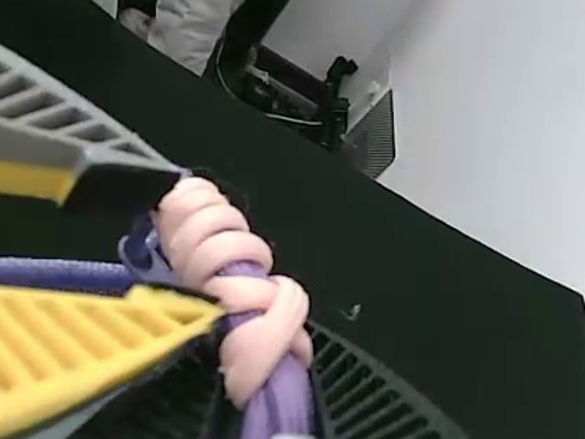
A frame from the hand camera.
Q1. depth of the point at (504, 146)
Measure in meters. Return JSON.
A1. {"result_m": 1.073}

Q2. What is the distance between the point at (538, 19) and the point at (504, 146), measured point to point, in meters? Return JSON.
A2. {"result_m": 0.258}

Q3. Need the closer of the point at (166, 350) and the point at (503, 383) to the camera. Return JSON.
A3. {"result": "point at (166, 350)"}

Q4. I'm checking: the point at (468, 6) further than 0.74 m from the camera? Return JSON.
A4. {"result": true}

